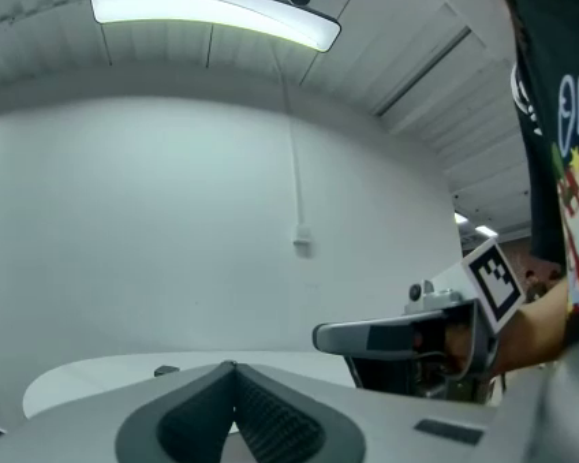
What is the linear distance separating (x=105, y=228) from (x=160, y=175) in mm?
379

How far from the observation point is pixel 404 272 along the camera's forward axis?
1426 mm

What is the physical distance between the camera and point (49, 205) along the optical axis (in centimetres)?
59.5

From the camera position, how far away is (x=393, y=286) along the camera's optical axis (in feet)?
4.409

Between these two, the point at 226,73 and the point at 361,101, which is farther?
the point at 361,101

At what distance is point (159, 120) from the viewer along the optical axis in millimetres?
971

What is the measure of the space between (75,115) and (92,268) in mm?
1000

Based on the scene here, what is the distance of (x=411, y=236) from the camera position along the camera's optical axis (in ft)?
5.113

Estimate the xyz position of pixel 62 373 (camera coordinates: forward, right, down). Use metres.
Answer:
(0.262, -0.614, 0.393)

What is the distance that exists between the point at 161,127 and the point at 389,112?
6.269ft

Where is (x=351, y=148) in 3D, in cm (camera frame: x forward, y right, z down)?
(152.8, 46.8, -61.0)

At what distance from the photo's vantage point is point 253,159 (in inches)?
44.77

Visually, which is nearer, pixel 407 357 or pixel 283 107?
pixel 407 357

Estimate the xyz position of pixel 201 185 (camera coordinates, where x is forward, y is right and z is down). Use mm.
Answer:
(966, -430, -245)

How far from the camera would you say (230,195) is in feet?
3.325

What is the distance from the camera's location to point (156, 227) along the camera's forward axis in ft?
2.672

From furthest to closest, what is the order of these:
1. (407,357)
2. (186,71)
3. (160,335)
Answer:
(186,71)
(160,335)
(407,357)

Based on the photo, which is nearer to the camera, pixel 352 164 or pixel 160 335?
pixel 160 335

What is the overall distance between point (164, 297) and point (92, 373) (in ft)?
1.439

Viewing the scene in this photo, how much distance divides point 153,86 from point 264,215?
3.692 feet

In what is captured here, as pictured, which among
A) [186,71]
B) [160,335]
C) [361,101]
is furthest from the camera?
[361,101]

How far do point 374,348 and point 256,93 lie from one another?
159.7 centimetres

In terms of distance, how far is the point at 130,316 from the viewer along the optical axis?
0.658 metres
